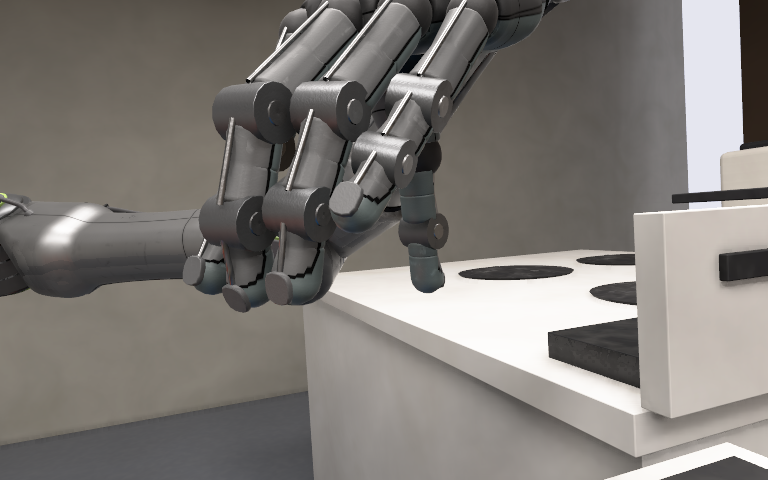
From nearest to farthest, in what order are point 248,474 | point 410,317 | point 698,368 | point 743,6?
point 698,368
point 410,317
point 248,474
point 743,6

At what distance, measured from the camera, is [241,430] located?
9.903 feet

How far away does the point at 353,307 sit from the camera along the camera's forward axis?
150.5 cm

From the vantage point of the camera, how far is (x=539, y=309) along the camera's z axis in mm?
1200

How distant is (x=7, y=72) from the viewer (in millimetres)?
2987

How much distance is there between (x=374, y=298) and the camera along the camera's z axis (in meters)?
1.516

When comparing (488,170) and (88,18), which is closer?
(88,18)

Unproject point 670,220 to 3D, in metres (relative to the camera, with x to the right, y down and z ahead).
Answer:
(0.301, -0.020, 0.543)

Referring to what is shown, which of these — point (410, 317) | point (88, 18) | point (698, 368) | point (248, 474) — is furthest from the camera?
point (88, 18)

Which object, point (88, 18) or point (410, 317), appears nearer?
point (410, 317)

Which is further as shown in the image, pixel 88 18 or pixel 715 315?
pixel 88 18

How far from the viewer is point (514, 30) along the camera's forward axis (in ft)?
0.655

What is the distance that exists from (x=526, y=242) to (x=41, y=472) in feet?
11.719

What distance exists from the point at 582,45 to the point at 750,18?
3.962ft

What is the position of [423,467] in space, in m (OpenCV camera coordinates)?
(0.089, 0.512, 1.164)

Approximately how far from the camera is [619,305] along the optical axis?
3.909ft

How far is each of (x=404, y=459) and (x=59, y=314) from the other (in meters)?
2.709

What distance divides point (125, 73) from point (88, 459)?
224.6 cm

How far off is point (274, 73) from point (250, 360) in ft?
11.704

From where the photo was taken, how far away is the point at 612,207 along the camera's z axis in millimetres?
4647

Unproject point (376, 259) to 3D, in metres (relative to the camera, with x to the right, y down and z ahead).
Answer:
(-0.056, 0.144, 3.832)

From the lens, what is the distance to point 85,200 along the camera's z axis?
314.0cm

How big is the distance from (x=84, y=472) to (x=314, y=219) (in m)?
3.096
